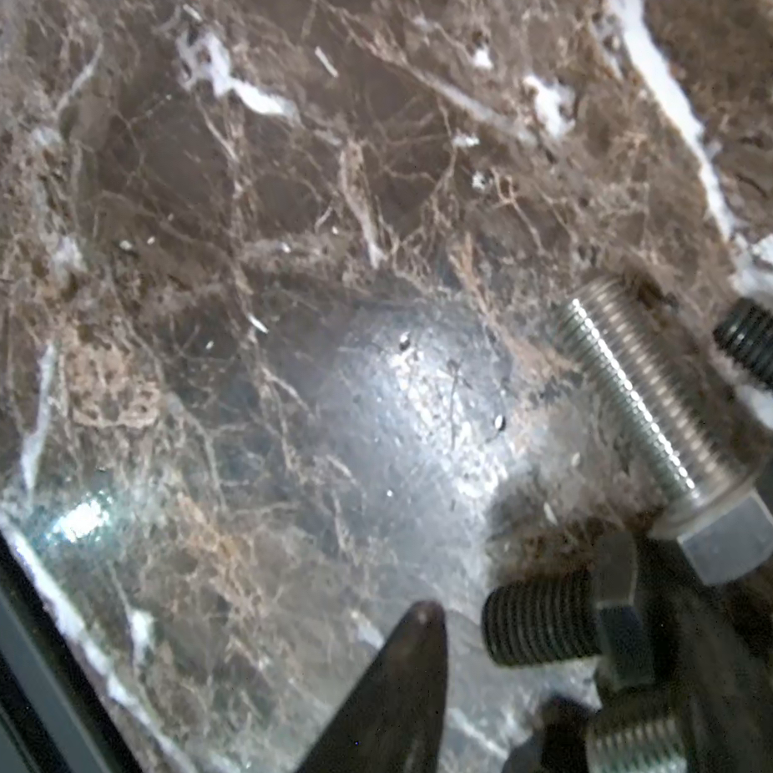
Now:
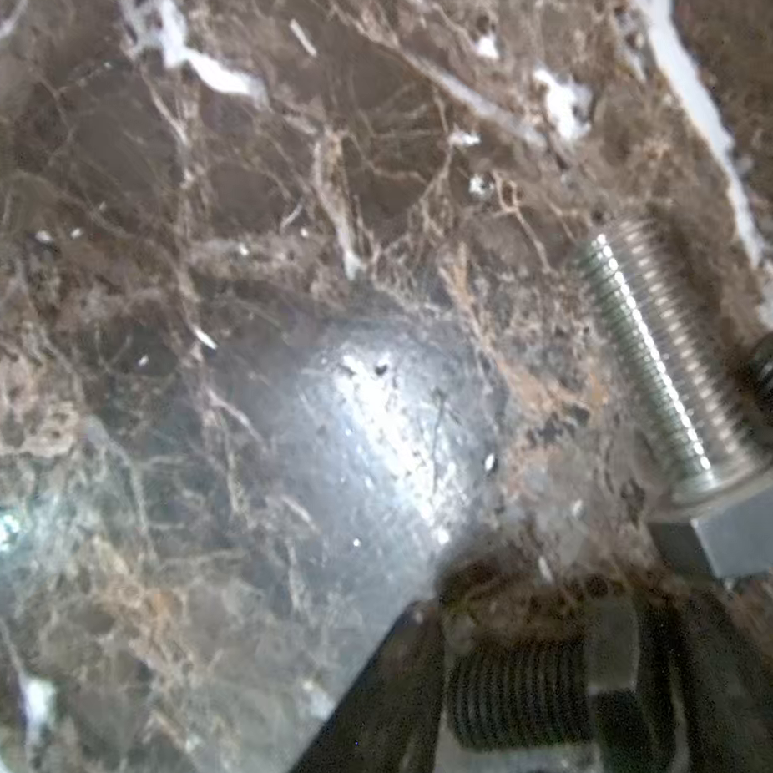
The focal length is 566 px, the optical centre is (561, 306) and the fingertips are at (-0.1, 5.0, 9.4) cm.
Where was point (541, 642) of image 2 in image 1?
[548, 576]
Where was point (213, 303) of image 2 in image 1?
[263, 294]
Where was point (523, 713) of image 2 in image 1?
[535, 637]
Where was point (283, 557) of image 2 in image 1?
[330, 506]
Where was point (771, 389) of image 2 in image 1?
[742, 349]
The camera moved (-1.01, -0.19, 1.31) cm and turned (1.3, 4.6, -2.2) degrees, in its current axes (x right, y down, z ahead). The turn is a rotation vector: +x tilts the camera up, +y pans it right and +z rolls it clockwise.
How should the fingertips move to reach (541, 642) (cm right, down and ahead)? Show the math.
Same point in image 1: (548, 576)
Lens distortion: small
With the camera's turn undone = (548, 576) rotated by (-1.3, -4.6, 2.2) degrees = (491, 592)
Parallax in x = 491 - 541 = -50 px
Pixels from centre = 491 - 561 = -70 px
Depth = (focal length · move right - pixels from centre · move ahead) / parallax = (566 · (-1.01) - (-70) · 1.31) / (-50) = (-571.66 - (-91.7)) / (-50) = -479.96 / (-50) = 9.6 cm
Right of the camera ≈ -0.4 cm
Down from the camera ≈ 5.3 cm
Offset = (right, down, depth) - fingertips = (-0.4, 5.3, 9.6) - (-0.1, 5.0, 9.4) = (-0.3, 0.3, 0.2) cm
Would the fingertips close on that exact spot? yes
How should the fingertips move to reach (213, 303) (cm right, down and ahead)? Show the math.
Same point in image 1: (263, 294)
Lens distortion: small
With the camera's turn undone = (263, 294) rotated by (-1.3, -4.6, 2.2) degrees = (203, 294)
Parallax in x = 203 - 213 = -10 px
Pixels from centre = 203 - 561 = -358 px
Depth = (focal length · move right - pixels from centre · move ahead) / parallax = (566 · (-1.01) - (-358) · 1.31) / (-10) = (-571.66 - (-468.98)) / (-10) = -102.68 / (-10) = 10.3 cm
Right of the camera = (x - centre x) · depth / focal length = (213 - 561) · 10.3 / 566 = -6.3 cm
Down from the camera = (y - centre y) · depth / focal length = (303 - 306) · 10.3 / 566 = -0.1 cm
Offset = (right, down, depth) - fingertips = (-6.3, -0.1, 10.3) - (-0.1, 5.0, 9.4) = (-6.2, -5.1, 0.9) cm
Would the fingertips close on that exact spot? no
